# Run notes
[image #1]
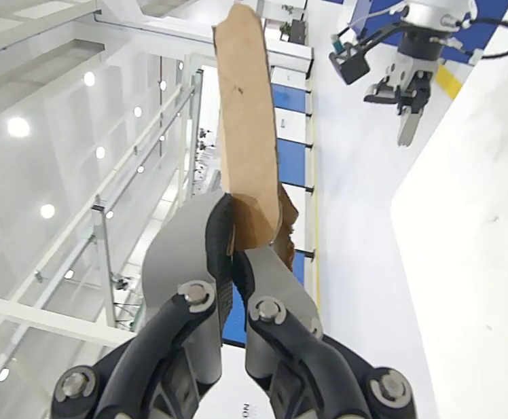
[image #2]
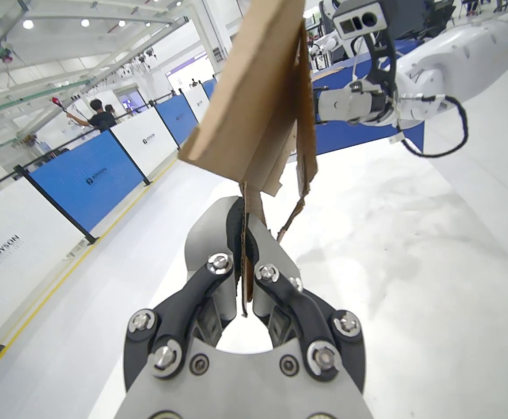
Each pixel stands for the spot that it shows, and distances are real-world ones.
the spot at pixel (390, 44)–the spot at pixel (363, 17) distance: 6 cm
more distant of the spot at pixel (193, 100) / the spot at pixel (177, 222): the spot at pixel (193, 100)
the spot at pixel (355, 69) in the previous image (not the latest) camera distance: 43 cm
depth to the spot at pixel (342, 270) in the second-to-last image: 289 cm
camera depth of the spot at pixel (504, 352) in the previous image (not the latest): 42 cm
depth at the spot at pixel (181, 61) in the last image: 608 cm
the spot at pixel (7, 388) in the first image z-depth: 380 cm
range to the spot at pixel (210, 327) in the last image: 8 cm
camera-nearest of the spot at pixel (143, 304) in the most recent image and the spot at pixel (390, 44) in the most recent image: the spot at pixel (390, 44) in the most recent image
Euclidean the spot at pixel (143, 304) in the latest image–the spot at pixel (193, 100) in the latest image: 501 cm
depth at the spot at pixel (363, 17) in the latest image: 24 cm
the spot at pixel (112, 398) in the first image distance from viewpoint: 6 cm
